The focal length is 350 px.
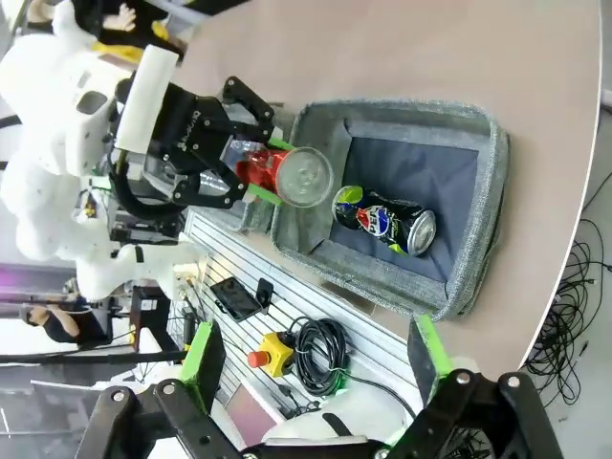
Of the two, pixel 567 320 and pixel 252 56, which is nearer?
pixel 252 56

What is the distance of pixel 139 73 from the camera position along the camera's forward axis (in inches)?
8.05

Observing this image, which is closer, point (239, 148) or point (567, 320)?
point (239, 148)

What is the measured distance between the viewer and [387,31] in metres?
0.476

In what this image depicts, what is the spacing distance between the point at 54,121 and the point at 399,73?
447 mm

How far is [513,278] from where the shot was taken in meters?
0.337

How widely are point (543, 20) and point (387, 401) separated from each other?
63.6cm

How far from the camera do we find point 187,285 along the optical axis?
3.655 feet

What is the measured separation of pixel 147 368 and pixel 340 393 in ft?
2.687

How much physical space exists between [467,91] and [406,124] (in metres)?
0.094

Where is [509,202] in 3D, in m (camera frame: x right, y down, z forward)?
(0.228, -0.039, 0.346)

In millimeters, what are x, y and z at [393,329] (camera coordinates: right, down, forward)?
(116, 124, 446)

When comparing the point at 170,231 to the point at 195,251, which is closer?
the point at 195,251

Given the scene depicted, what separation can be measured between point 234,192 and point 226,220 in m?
0.303

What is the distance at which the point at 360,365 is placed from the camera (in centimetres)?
63.0

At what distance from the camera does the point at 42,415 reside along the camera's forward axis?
2525 millimetres

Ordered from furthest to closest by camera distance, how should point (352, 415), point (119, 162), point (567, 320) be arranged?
point (567, 320) → point (352, 415) → point (119, 162)

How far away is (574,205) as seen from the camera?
0.291 metres

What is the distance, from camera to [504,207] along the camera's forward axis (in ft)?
1.148

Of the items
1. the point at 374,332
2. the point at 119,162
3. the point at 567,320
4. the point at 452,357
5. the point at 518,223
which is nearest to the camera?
the point at 119,162

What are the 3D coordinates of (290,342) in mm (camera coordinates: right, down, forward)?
(-38, 242, 773)

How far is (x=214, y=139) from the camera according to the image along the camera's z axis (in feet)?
1.017

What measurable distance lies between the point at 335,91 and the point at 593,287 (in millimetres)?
1227
